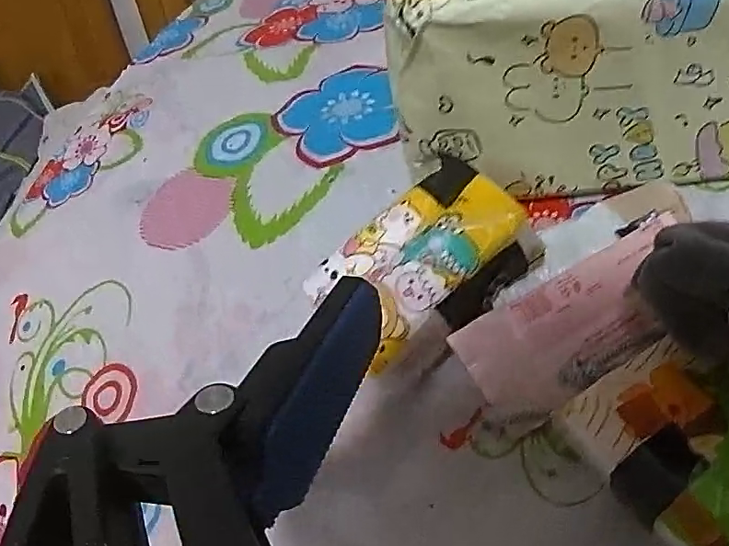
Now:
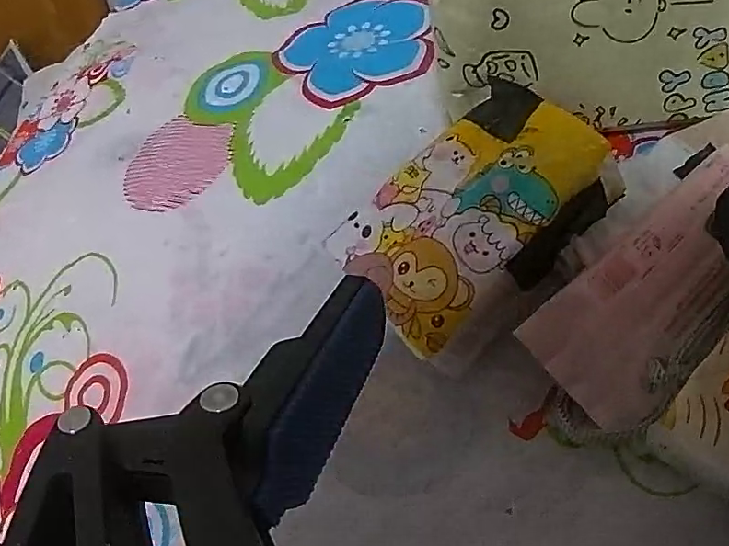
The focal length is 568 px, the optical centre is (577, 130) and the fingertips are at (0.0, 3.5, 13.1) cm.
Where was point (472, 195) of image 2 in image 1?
[414, 250]
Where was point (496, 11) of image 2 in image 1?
[441, 98]
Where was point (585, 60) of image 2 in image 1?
[522, 137]
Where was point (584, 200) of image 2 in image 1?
[503, 259]
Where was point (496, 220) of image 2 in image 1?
[431, 271]
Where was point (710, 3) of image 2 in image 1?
[629, 87]
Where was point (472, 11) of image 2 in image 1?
[422, 98]
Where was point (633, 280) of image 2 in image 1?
[550, 313]
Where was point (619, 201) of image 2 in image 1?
[539, 260]
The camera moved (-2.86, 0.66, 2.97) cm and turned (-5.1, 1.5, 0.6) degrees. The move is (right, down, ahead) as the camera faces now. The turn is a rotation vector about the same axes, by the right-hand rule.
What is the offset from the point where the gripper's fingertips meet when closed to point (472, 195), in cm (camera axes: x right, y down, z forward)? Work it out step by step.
Same point in image 1: (414, 250)
Lens distortion: too large to triangulate
Depth ≈ 14.0 cm
Right of the camera = (x - centre x) · depth / focal length = (472 - 577) · 14.0 / 568 = -2.6 cm
Down from the camera = (y - centre y) · depth / focal length = (195 - 130) · 14.0 / 568 = 1.6 cm
From the fingertips = (right, down, depth) - fingertips = (-2.6, 1.6, 14.0) - (0.0, 3.5, 13.1) = (-2.6, -1.9, 0.9) cm
Would closing now pinch that exact spot? maybe
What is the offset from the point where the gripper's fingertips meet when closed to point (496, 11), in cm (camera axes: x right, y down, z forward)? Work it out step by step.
Same point in image 1: (441, 98)
Lens distortion: small
With the camera's turn undone = (441, 98) rotated by (5.1, -1.5, -0.6) degrees = (423, 48)
Disparity in x = 423 - 496 = -73 px
Pixels from centre = 423 - 577 = -154 px
Depth = (focal length · move right - pixels from centre · move ahead) / disparity = (568 · (-2.86) - (-154) · 2.97) / (-73) = (-1624.48 - (-457.38)) / (-73) = -1167.1 / (-73) = 16.0 cm
Right of the camera = (x - centre x) · depth / focal length = (496 - 577) · 16.0 / 568 = -2.3 cm
Down from the camera = (y - centre y) · depth / focal length = (11 - 130) · 16.0 / 568 = -3.4 cm
From the fingertips = (right, down, depth) - fingertips = (-2.3, -3.4, 16.0) - (0.0, 3.5, 13.1) = (-2.3, -6.9, 2.9) cm
Would closing now pinch that exact spot? no
